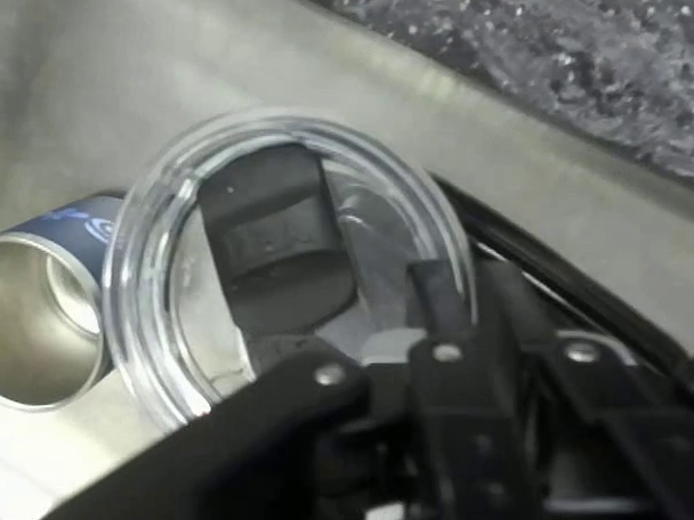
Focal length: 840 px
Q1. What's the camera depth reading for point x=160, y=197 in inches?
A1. 8.4 inches

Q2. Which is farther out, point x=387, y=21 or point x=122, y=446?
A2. Point x=122, y=446

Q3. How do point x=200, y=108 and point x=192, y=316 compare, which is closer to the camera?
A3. Point x=192, y=316

